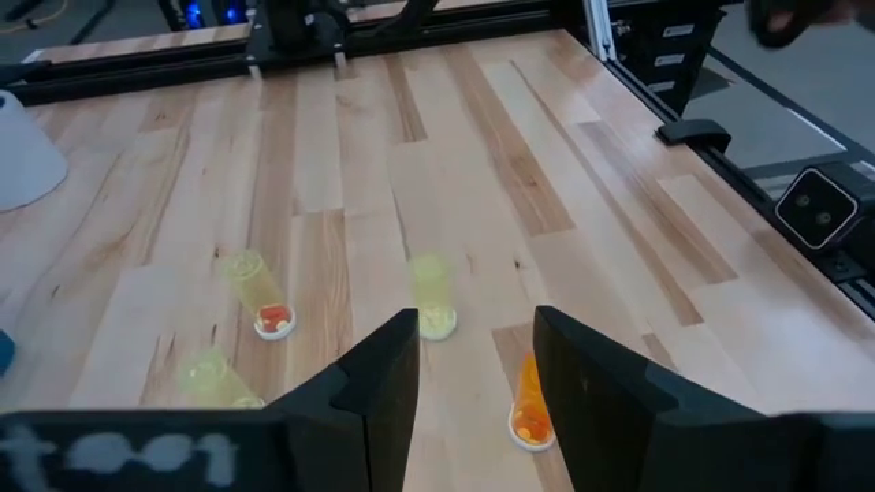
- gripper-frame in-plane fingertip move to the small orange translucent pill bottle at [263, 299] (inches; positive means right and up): -4.7, -2.6
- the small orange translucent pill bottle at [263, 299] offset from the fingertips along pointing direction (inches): 5.9
